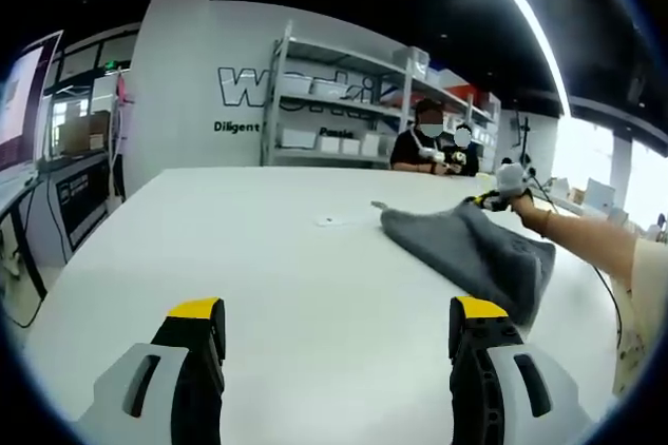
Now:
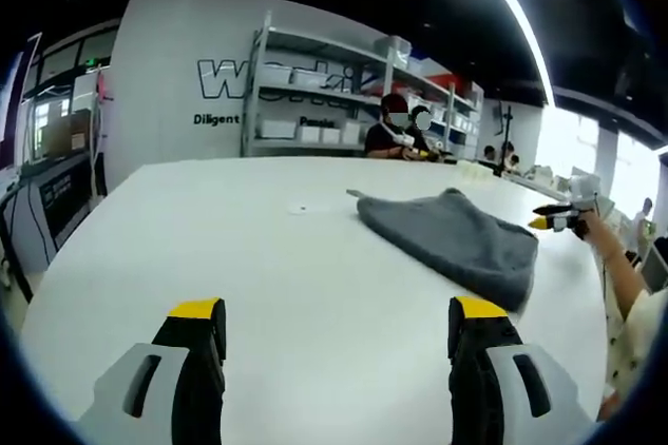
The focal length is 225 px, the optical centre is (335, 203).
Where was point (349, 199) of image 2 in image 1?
[374, 211]
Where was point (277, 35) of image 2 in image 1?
[297, 45]
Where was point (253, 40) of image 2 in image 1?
[273, 50]
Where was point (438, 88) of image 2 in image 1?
[456, 99]
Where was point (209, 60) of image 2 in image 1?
[229, 68]
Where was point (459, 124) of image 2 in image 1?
[477, 136]
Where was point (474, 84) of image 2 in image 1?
[491, 95]
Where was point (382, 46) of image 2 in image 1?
[401, 58]
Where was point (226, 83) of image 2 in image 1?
[246, 92]
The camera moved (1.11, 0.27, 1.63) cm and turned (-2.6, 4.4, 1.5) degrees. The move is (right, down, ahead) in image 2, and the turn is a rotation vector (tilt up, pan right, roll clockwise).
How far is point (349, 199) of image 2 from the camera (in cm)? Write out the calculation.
In image 1: (374, 211)
Lens distortion: small
Without the rotation = (374, 211) rotated by (2.6, -4.4, -1.5) degrees = (356, 200)
Shift in x = 356 - 349 = 7 px, too small to triangulate
Estimated depth ~ 51.1 cm
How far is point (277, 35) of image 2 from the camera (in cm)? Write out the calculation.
In image 1: (297, 45)
Lens distortion: too large to triangulate
Estimated depth ~ 166.8 cm
